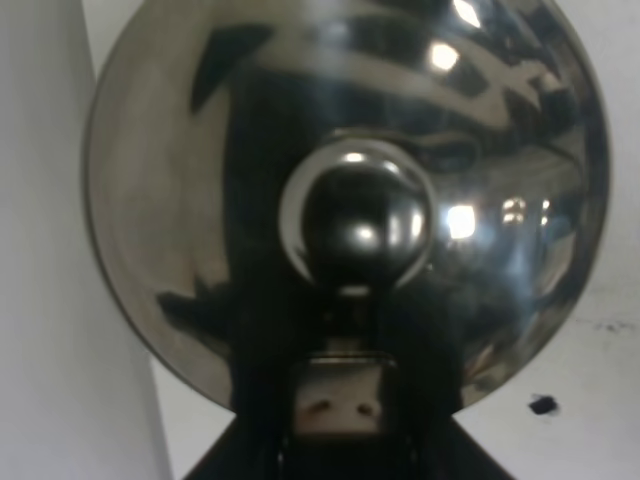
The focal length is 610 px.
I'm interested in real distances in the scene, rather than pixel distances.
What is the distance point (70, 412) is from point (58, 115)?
0.16 m

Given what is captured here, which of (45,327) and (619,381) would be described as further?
(45,327)

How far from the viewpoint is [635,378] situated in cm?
23.4

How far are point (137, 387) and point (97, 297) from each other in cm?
7.1

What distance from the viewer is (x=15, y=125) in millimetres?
289

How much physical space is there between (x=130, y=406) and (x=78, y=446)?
0.04 meters

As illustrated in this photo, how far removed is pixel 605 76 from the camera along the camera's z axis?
0.653 feet

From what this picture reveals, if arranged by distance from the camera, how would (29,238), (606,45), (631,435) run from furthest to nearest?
1. (29,238)
2. (631,435)
3. (606,45)

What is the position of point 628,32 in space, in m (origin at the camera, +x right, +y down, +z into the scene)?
(0.097, -0.064, 0.193)

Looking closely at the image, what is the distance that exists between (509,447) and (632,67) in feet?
0.55

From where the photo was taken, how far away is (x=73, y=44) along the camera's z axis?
294mm

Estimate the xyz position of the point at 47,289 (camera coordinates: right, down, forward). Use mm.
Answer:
(-140, 27, 318)

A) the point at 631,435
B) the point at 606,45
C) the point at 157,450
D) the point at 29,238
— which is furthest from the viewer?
the point at 157,450

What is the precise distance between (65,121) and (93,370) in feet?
0.46

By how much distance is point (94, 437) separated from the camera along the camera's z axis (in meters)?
0.36

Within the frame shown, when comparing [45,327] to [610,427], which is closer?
[610,427]

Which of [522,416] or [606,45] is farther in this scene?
[522,416]

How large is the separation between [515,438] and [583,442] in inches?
1.09

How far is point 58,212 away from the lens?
0.32 metres

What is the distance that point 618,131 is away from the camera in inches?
8.00

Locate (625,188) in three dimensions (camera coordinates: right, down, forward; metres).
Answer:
(0.104, -0.017, 0.209)

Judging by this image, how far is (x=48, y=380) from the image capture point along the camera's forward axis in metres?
0.33

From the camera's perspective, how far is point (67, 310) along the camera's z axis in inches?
13.01
